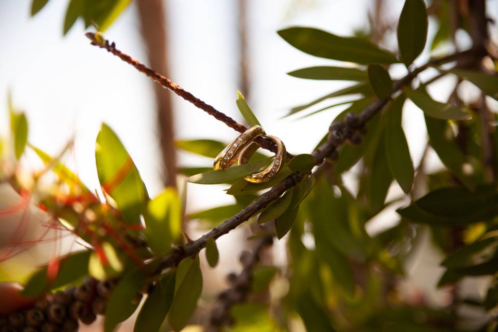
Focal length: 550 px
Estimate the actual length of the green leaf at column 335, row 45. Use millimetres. 60mm
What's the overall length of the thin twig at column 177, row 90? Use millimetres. 87mm
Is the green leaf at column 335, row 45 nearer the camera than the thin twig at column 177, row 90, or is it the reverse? The thin twig
